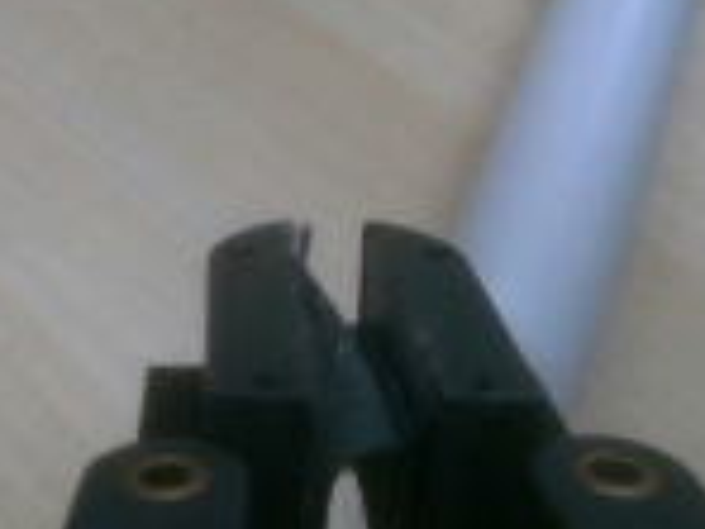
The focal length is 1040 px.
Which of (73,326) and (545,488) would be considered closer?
(545,488)

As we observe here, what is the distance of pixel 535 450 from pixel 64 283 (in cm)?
10.9

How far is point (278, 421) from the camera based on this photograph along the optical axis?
2.93 inches

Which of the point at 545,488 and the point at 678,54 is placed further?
the point at 678,54

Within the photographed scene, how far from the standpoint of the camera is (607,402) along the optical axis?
16.1 centimetres

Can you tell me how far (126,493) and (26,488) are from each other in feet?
0.290

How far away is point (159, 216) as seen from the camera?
0.174 metres

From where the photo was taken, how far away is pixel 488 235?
0.515 feet

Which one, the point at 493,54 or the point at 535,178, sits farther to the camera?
the point at 493,54

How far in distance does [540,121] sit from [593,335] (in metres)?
0.034

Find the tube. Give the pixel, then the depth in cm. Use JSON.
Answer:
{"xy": [616, 45], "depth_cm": 17.6}

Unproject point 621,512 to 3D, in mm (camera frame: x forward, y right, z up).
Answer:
(67, 16, -15)

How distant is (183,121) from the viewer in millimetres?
186

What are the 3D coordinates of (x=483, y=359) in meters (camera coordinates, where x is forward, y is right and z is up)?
(0.080, 0.010, -0.007)

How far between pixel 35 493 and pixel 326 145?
0.257 feet

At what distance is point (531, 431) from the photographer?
0.075 m

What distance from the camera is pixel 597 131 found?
16.7 centimetres

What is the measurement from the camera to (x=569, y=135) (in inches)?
6.49
